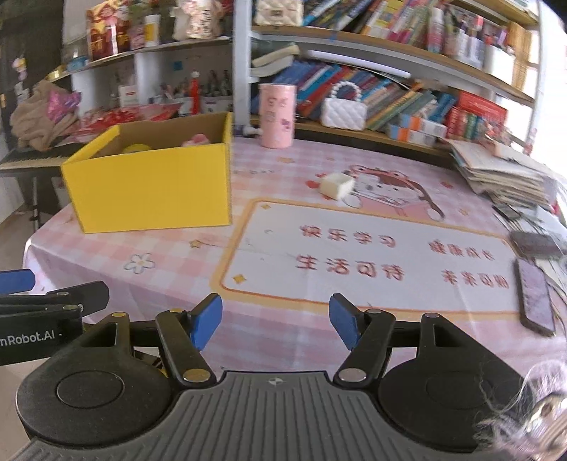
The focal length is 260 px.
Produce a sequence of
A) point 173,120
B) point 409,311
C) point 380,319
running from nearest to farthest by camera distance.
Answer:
point 380,319, point 409,311, point 173,120

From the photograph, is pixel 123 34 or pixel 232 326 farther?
pixel 123 34

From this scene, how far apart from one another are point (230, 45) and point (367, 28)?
548 millimetres

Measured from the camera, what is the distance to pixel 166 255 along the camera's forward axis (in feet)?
1.042

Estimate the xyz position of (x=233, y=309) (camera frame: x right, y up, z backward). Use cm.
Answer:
(-4.1, -7.5, -26.0)

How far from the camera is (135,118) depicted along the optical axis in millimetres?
697

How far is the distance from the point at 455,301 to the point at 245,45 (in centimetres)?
75.8

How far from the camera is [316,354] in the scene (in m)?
0.260

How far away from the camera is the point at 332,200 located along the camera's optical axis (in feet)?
1.471

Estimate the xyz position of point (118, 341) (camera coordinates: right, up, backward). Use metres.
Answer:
(-0.047, -0.032, -0.066)

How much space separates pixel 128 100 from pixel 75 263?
83.8cm

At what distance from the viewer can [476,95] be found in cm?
59.9

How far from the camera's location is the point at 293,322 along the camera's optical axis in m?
0.251

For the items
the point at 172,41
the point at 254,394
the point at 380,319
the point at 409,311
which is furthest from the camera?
the point at 172,41

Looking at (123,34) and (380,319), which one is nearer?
(380,319)

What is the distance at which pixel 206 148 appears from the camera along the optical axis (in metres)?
0.299

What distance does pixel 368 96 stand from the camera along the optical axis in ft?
2.246

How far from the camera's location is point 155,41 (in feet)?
2.181

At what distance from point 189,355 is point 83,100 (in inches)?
52.00

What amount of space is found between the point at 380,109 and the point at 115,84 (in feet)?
3.956

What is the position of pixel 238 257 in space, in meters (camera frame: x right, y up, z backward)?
(-0.044, -0.027, -0.322)

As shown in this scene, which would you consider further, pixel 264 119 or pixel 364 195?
pixel 264 119

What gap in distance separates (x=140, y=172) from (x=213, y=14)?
644mm
